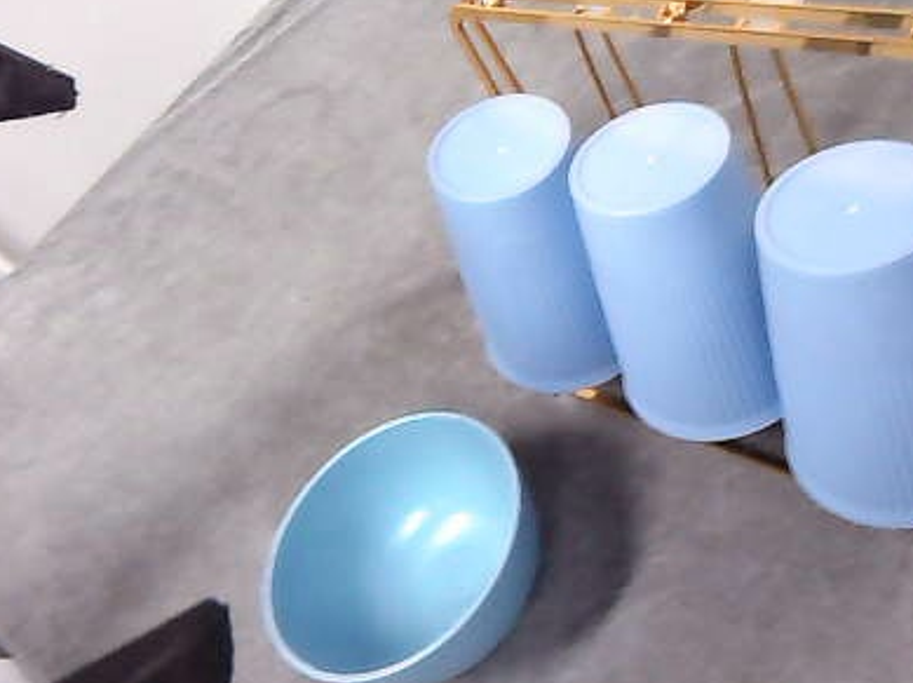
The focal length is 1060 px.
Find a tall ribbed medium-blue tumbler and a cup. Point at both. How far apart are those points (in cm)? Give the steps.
Tall ribbed medium-blue tumbler: at (496, 163), depth ≈ 38.7 cm
Cup: at (904, 397), depth ≈ 30.9 cm
Gap across the image ≈ 15.2 cm
Depth gap = 38.7 - 30.9 = 7.8 cm
Distance = sqrt(gap across the image^2 + depth gap^2) = sqrt(15.2^2 + 7.8^2) = 17.1 cm
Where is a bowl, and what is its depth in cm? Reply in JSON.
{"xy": [402, 555], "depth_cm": 47.1}
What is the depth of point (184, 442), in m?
0.61
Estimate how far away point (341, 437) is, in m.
0.56
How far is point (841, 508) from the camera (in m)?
0.35
